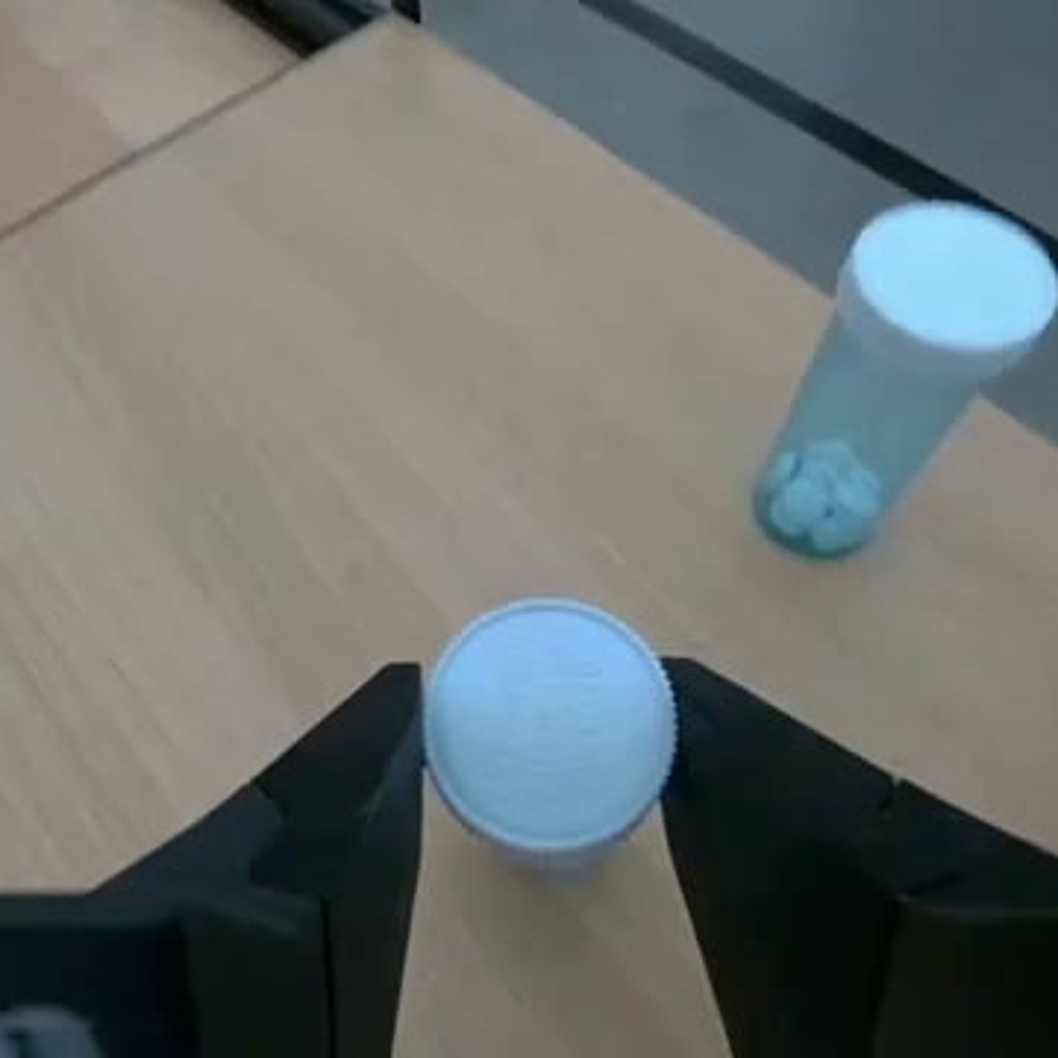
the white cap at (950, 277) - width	1.0 inches.
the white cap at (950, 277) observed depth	4.9 inches.
